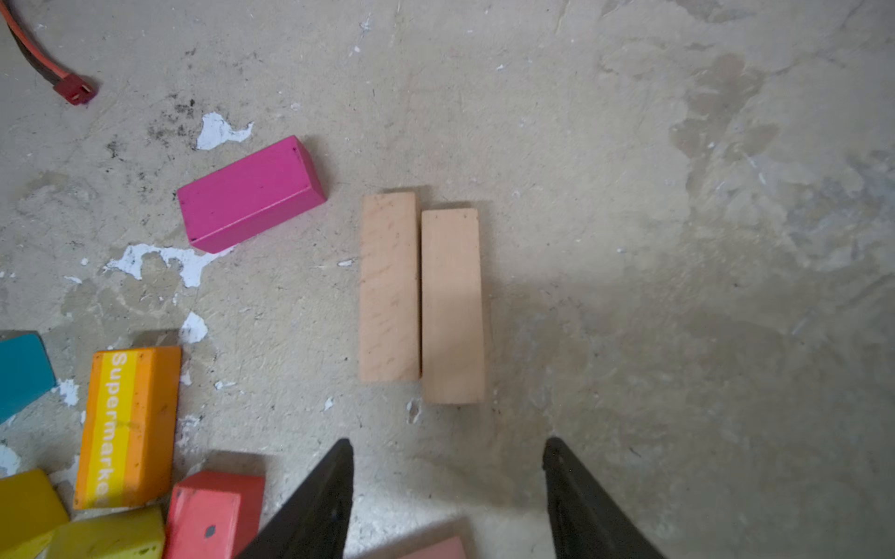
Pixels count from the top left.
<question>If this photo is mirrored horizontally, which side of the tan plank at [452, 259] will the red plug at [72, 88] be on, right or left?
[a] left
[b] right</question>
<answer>b</answer>
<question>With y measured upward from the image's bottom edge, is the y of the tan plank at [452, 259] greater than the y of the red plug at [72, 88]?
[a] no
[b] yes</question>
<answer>a</answer>
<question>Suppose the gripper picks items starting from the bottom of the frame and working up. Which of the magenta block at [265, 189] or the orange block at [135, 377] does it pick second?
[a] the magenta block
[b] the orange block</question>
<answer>a</answer>
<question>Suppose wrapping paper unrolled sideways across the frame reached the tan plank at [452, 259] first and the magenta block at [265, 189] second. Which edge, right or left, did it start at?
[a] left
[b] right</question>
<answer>b</answer>
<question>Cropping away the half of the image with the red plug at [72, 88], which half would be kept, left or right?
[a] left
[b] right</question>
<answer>b</answer>
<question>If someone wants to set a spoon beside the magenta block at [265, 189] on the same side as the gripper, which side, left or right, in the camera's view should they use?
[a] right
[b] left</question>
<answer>a</answer>
